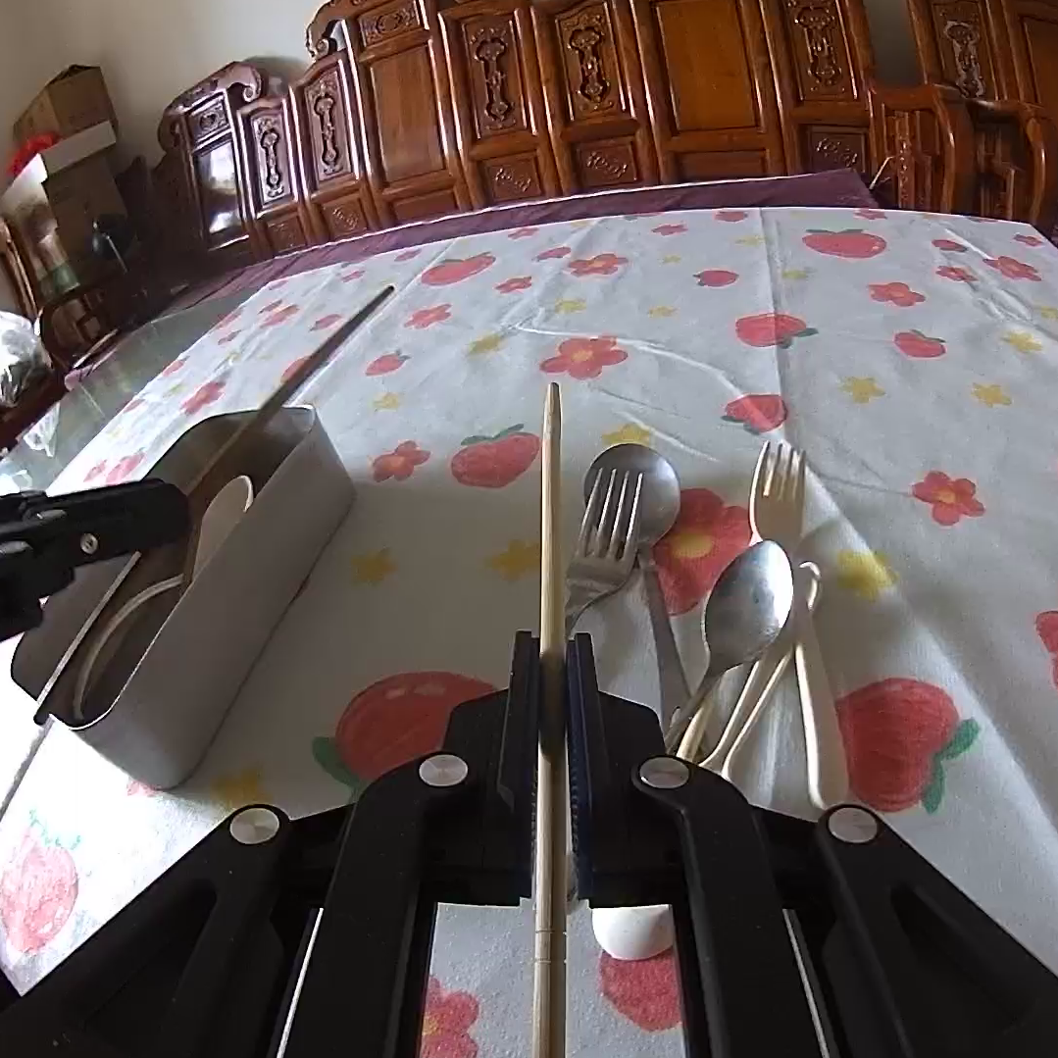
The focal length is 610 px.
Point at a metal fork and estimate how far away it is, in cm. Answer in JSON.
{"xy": [606, 539], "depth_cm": 25.6}
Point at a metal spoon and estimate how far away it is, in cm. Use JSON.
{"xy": [753, 593], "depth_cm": 19.6}
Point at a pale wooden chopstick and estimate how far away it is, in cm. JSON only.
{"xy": [546, 995], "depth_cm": 7.6}
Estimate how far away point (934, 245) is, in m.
0.429
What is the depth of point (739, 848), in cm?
6.3
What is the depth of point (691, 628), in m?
0.218
